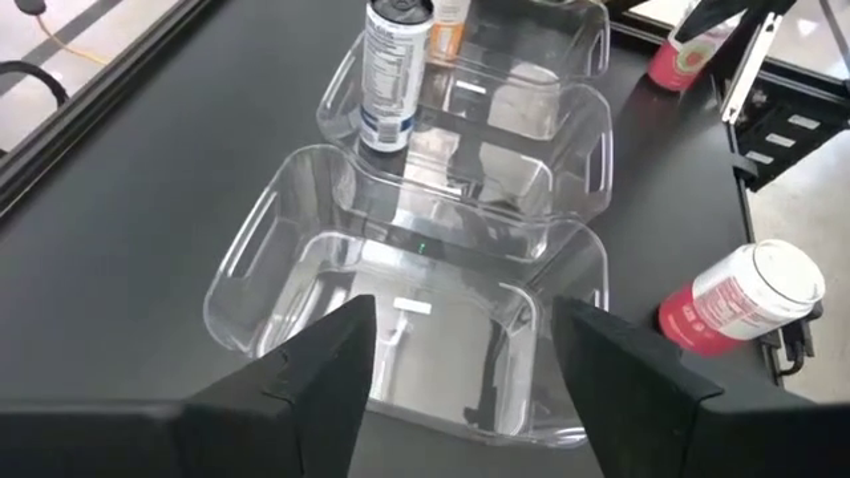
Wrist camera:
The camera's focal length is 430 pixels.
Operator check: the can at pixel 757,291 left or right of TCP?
Right.
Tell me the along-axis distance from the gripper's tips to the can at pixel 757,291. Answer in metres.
0.191 m.
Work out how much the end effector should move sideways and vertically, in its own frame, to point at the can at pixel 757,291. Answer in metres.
Right 0.235 m, then down 0.087 m.
